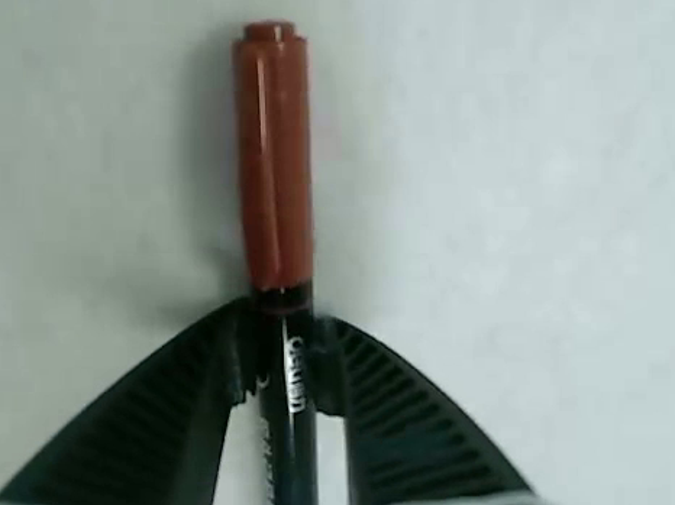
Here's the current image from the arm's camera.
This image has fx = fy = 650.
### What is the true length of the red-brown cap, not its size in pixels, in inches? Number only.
2

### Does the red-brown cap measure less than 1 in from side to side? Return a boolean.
True

